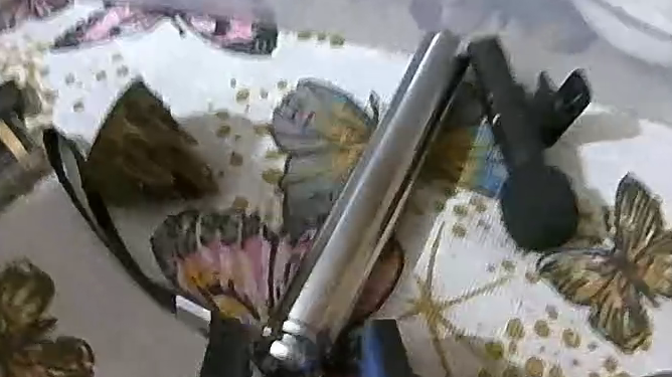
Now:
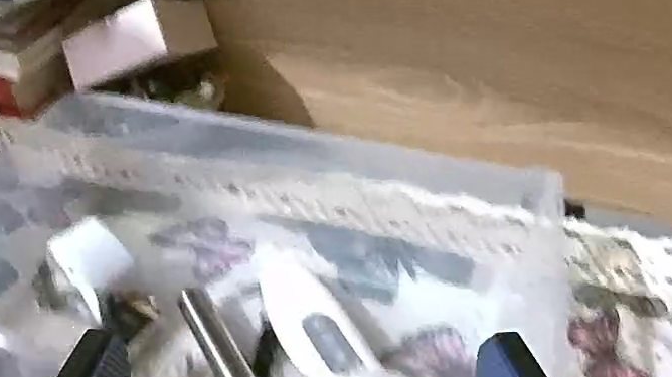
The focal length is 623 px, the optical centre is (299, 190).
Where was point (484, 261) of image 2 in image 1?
out of view
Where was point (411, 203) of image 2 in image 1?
out of view
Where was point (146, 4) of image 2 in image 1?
out of view
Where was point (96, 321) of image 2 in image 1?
out of view
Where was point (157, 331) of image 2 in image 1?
out of view
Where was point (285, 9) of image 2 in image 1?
out of view
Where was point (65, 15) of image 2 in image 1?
out of view
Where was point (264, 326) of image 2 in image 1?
out of view
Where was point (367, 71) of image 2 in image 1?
out of view
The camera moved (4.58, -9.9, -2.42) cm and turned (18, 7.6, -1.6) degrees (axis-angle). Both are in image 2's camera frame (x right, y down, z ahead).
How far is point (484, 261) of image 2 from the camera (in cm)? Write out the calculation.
Same point in image 1: out of view, so can't triangulate
Depth ≈ 32.6 cm
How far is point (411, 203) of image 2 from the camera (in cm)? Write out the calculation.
Same point in image 1: out of view, so can't triangulate
Depth ≈ 35.0 cm
